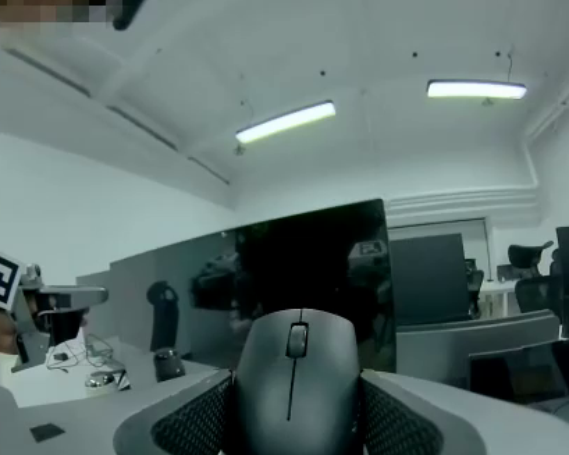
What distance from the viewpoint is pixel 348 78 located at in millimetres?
2300

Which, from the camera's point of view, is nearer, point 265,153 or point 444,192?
point 444,192

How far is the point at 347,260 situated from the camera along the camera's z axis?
22.4cm

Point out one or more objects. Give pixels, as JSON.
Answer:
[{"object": "dark mouse", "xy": [291, 445]}]

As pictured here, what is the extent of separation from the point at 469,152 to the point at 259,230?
3880 millimetres

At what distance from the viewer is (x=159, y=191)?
105.11 inches

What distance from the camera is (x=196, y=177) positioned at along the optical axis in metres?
3.443

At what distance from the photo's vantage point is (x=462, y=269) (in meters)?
0.462

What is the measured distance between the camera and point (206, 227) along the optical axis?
334.2 cm

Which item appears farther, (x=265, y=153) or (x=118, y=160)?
(x=265, y=153)

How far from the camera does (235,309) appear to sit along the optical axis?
0.916 ft

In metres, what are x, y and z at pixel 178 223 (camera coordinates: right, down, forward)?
(-1.495, -0.091, 2.853)

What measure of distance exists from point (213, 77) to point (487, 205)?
4.094 metres

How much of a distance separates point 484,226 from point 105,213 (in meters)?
5.264

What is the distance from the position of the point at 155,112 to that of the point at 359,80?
265.2 centimetres

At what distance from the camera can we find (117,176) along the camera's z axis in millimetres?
2148

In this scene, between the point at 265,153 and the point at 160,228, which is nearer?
the point at 160,228

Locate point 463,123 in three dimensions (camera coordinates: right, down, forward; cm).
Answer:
(272.9, -175.5, 257.4)
